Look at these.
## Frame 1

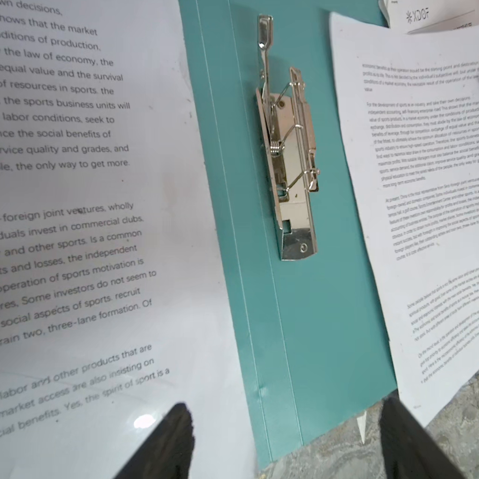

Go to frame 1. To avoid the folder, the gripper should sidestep left.
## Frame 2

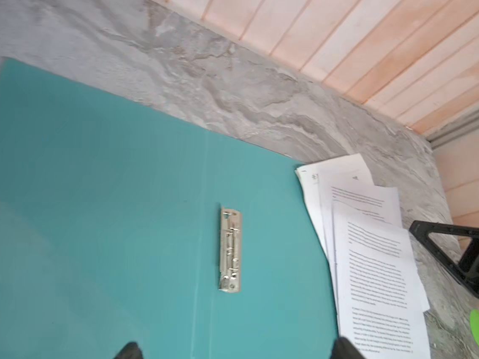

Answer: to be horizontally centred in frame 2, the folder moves right.
